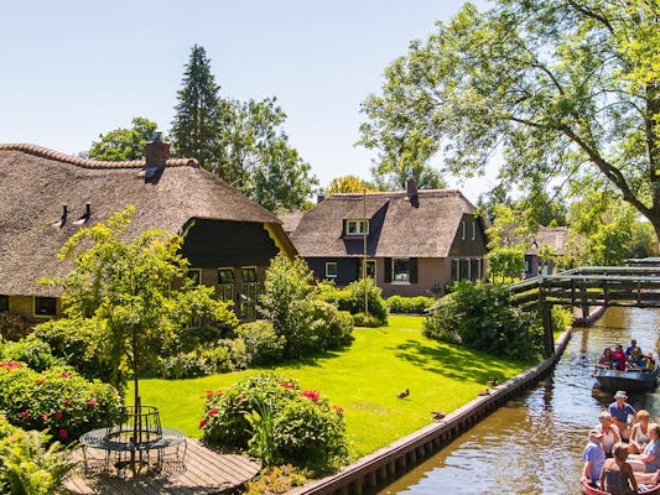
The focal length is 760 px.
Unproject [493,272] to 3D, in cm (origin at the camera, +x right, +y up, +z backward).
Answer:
(1083, -169, -5065)

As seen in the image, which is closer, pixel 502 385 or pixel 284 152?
pixel 502 385

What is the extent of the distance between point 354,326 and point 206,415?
60.1 ft

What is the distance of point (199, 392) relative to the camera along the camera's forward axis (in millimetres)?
18834

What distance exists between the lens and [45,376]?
14.1 metres

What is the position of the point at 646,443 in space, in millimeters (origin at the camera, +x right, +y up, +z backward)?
(6343, -3932, -15360)

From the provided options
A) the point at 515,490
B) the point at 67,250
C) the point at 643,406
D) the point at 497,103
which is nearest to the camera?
the point at 67,250

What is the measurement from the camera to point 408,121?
106 feet

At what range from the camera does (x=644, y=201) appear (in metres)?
32.5

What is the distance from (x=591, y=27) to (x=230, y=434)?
2378cm

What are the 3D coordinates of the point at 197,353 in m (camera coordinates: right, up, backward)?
(-3.73, -2.98, -21.24)

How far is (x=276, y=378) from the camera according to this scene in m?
15.6

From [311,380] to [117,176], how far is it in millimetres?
12810

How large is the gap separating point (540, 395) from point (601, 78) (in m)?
13.1

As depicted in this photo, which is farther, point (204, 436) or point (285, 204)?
point (285, 204)

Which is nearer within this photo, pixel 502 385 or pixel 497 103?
pixel 502 385

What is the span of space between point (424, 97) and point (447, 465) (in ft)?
62.0

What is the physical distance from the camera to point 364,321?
33390 millimetres

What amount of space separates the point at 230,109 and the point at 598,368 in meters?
41.4

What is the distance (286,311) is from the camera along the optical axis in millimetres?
24895

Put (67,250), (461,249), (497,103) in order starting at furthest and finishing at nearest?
1. (461,249)
2. (497,103)
3. (67,250)

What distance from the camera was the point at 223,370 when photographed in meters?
21.6

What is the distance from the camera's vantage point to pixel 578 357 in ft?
105
